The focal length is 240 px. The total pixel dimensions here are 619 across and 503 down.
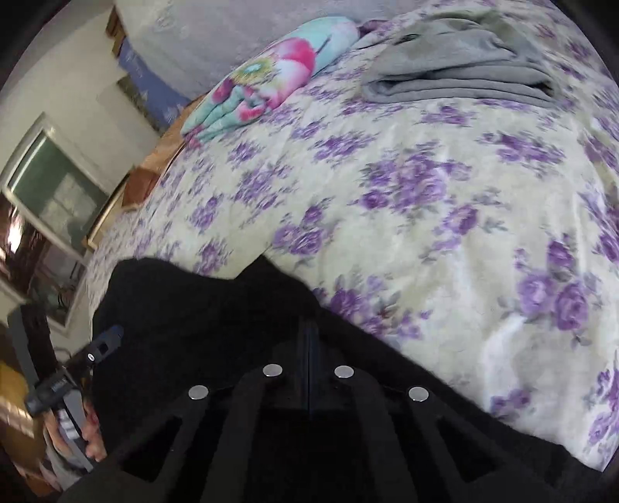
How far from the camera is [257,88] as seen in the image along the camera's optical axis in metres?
0.311

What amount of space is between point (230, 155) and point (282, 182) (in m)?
0.146

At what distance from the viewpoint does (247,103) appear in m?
0.348

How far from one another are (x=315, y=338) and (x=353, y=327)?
20 mm

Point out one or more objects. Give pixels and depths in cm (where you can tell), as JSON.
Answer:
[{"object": "floral bedspread", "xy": [445, 240], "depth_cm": 10.6}, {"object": "window", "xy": [50, 182]}]

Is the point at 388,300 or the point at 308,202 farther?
the point at 308,202

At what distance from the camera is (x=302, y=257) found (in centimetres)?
15.5

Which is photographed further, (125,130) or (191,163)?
(125,130)

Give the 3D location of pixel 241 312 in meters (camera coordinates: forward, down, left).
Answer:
(0.143, 0.031, 0.044)

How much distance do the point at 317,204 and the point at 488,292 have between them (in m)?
0.130

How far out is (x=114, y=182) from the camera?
1.156 meters

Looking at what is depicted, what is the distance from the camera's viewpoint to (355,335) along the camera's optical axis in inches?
4.14

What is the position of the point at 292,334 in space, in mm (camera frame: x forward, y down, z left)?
(121, 37, 9)

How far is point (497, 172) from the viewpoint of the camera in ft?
0.340

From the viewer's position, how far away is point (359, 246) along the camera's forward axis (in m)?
0.136

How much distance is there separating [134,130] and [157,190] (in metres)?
1.299

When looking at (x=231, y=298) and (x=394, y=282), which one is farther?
(x=231, y=298)

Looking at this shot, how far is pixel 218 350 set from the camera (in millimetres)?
135
